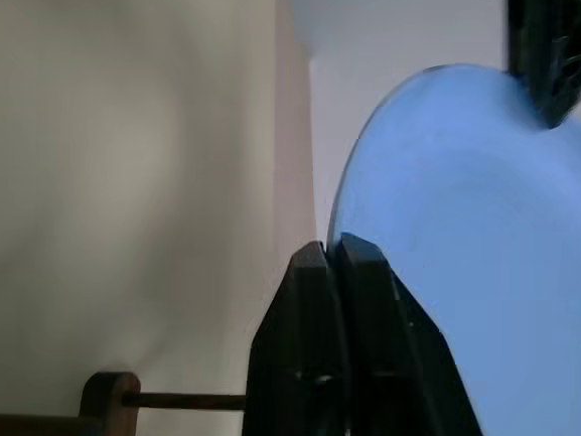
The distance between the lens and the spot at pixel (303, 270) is 0.075m.
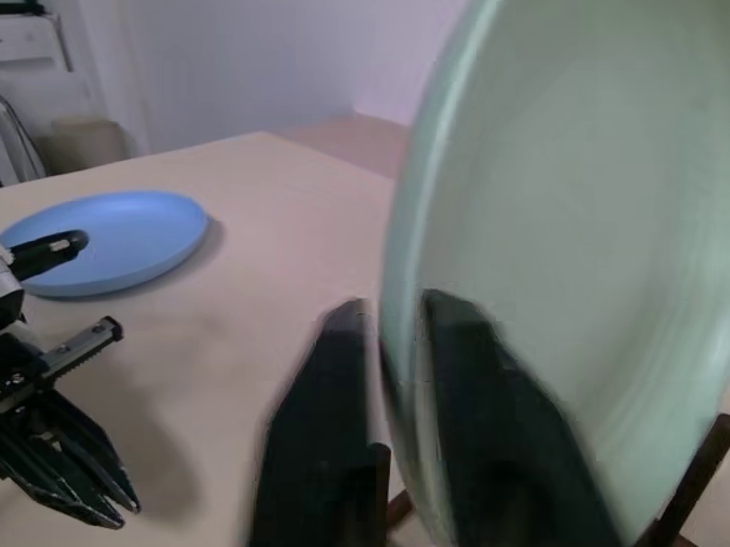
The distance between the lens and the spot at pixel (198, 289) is 0.411m.
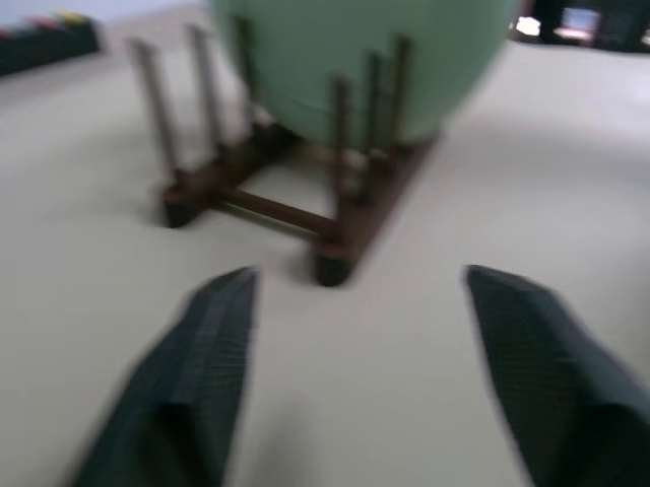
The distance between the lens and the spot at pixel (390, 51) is 0.216m.
